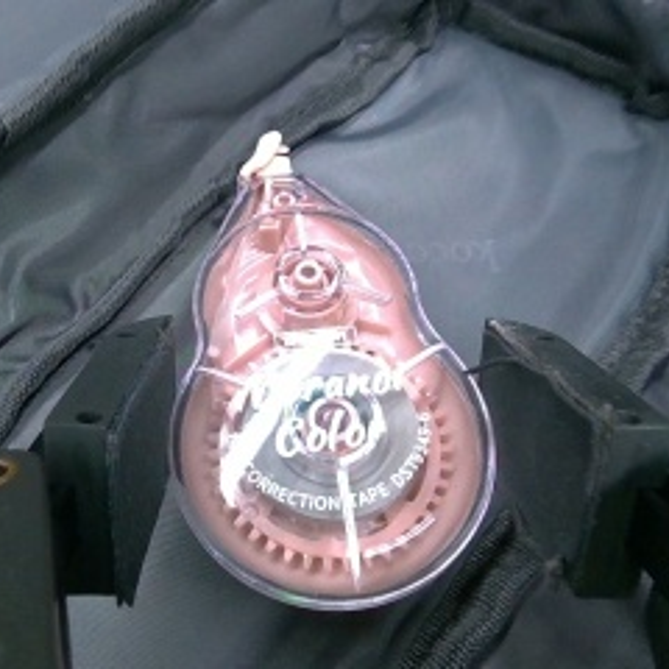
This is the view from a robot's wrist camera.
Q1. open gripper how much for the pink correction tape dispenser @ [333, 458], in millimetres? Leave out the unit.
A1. 40

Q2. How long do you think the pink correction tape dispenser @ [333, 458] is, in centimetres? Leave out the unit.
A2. 5.9

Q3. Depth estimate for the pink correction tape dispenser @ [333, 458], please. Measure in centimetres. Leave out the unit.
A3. 7.6

